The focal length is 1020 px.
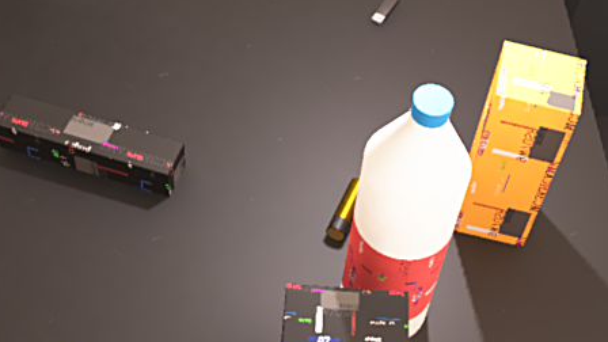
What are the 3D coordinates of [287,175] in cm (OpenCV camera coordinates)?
(-1.8, 0.5, 109.4)

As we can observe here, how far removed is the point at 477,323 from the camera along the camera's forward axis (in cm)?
99.8

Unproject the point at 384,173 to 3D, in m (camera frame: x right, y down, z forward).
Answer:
(0.063, 0.002, 0.795)

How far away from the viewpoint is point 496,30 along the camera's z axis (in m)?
1.248

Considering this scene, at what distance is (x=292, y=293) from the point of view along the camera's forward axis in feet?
2.691

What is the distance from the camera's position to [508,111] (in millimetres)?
903

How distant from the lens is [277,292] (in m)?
1.008

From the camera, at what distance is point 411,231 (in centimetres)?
82.1

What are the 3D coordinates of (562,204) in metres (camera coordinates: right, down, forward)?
(0.283, 0.036, 1.094)

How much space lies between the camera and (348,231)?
1.044 metres

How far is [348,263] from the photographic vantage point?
928 millimetres

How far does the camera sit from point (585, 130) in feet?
3.804
